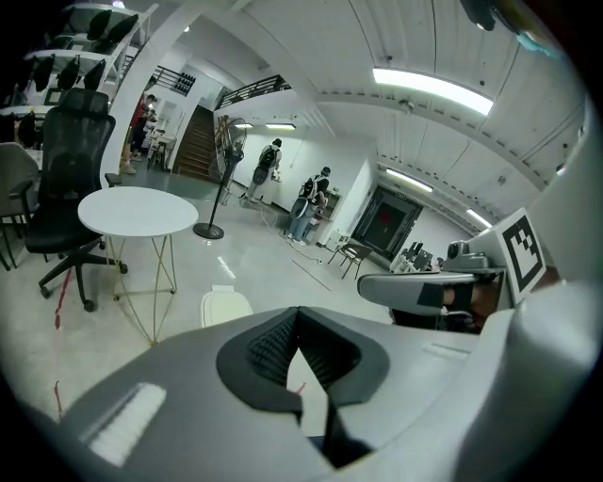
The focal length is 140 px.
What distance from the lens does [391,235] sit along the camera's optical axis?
483.0cm

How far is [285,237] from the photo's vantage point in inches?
113.89

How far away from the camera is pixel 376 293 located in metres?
0.12

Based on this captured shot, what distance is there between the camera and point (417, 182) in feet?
8.41

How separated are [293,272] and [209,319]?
1425 mm

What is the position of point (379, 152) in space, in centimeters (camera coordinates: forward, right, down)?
(306.1, 208.4, -226.8)

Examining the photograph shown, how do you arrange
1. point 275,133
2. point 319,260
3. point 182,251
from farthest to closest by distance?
point 275,133 → point 319,260 → point 182,251

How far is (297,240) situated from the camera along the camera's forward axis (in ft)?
9.53

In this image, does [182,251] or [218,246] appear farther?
[218,246]

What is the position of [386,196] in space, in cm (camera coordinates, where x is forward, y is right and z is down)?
(484.0, 338.0, -165.1)

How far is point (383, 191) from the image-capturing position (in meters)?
4.87

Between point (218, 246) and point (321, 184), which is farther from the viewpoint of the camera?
point (321, 184)

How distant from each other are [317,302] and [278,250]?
1.03 metres

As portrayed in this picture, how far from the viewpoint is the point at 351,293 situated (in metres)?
1.97

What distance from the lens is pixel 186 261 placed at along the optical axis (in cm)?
106.7

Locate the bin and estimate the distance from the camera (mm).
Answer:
(223, 306), 498 mm

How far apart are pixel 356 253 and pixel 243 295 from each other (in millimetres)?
1906

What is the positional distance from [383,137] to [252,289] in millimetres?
3648
